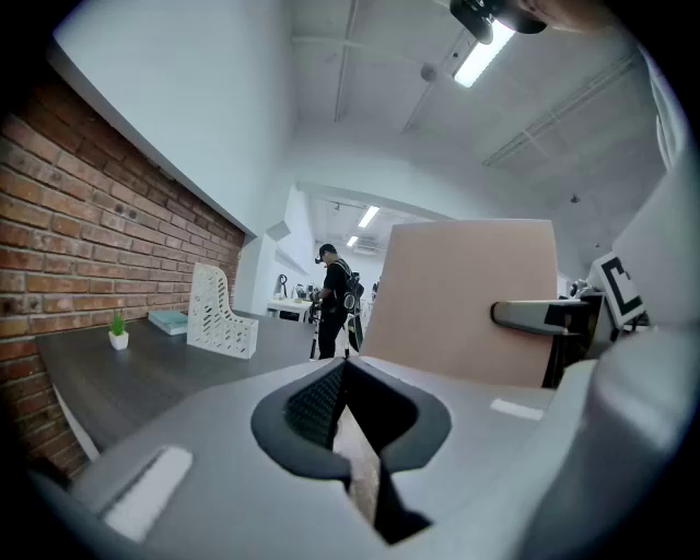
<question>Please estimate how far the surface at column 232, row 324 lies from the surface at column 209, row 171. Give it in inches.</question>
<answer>They're about 31.0in apart.</answer>
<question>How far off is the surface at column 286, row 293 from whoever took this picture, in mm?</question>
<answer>Close to 3090mm.</answer>
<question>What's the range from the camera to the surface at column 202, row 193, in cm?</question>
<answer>Maybe 63.2cm.</answer>
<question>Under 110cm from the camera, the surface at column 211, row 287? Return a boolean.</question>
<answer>True</answer>
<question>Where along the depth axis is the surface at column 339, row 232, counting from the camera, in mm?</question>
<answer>It's 5155mm away.</answer>
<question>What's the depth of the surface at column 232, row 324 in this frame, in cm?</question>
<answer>About 48.5cm.</answer>
